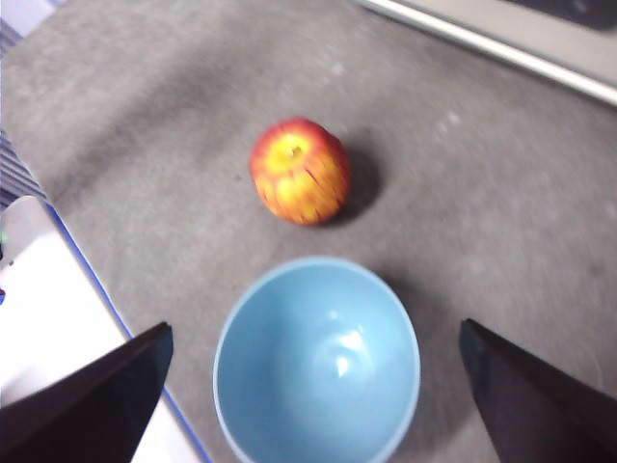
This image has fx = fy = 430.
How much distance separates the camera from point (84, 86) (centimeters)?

53.2

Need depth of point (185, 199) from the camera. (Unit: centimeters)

39.8

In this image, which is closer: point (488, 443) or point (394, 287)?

point (488, 443)

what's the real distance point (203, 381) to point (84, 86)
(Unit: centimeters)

40.9

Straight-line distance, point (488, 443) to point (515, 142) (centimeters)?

20.0

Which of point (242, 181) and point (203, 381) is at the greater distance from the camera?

point (242, 181)

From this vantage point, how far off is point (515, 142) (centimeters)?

31.3

